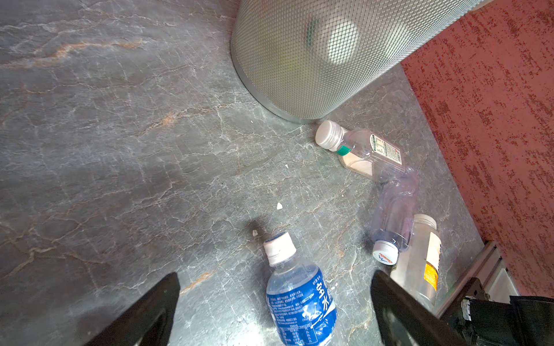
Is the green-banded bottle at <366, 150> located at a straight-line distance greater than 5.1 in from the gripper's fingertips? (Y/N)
Y
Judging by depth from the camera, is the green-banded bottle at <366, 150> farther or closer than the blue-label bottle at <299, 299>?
farther
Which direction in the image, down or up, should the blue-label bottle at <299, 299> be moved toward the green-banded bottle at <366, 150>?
up
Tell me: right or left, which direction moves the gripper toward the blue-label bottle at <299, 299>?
right
